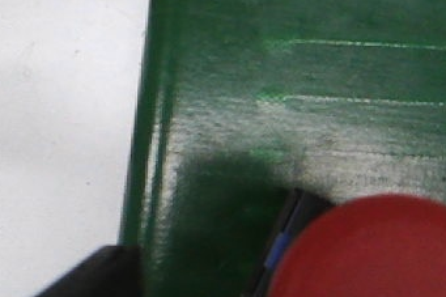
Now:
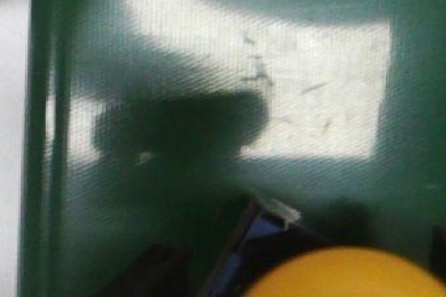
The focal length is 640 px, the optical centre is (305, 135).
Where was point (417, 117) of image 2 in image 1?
out of view
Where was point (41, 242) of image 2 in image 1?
[148, 176]
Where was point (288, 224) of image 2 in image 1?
moved
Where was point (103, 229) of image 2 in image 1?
[204, 168]
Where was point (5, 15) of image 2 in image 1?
out of view
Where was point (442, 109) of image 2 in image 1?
out of view
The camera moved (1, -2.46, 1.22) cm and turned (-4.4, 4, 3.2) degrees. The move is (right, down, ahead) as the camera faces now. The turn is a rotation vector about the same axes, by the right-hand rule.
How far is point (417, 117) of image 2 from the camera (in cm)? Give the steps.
In image 1: out of view, so can't triangulate
Depth by eye ≈ 16.2 cm
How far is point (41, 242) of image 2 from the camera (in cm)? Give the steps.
In image 1: (148, 176)
Lens distortion: small
Without the rotation = (148, 176) rotated by (4.4, -4, -3.2) degrees = (101, 137)
Shift in y = 137 − 242 = -105 px
Pixels from centre = 137 − 135 = 2 px
Depth = (focal length × move down − pixels from centre × move ahead) ÷ shift = (640 × (-2.46) − 2 × 1.22) ÷ (-105) = (-1574.4 − 2.44) ÷ (-105) = -1576.84 ÷ (-105) = 15.0 cm
